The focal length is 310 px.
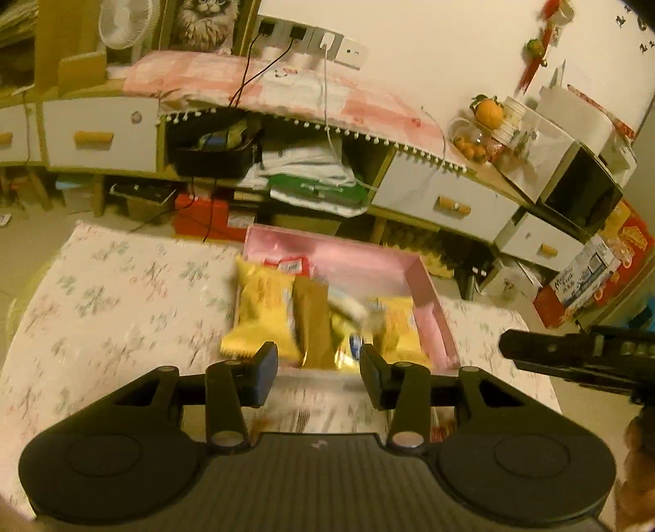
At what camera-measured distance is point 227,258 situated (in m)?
0.382

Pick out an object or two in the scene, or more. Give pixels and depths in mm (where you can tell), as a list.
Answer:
- red-white pack (289, 266)
- pink box (426, 287): 413 mm
- fruit bowl (479, 139): 816 mm
- clear-white wrapper (348, 307)
- brown-gold pack (313, 323): 301 mm
- floral tablecloth (115, 295): 292 mm

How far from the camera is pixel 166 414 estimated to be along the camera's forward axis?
0.064m

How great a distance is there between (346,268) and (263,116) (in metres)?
0.527

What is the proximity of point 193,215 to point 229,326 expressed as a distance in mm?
552

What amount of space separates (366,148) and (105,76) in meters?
0.721

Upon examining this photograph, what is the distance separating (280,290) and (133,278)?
18.6 centimetres

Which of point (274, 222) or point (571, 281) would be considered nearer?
point (274, 222)

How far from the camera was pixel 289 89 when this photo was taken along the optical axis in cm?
58.7

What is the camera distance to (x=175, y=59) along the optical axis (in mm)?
527

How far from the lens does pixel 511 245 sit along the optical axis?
0.874m

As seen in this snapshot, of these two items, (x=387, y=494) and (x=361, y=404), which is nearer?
(x=387, y=494)

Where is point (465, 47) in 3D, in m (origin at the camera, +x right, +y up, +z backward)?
(0.465, 0.734, -0.669)

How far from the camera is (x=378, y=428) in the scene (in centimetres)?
28.8

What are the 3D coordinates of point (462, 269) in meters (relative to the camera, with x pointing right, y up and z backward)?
(0.517, 0.038, -1.010)

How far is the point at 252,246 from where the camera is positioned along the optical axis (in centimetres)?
39.8

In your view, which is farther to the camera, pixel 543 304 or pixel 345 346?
pixel 543 304

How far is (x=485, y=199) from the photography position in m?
0.772
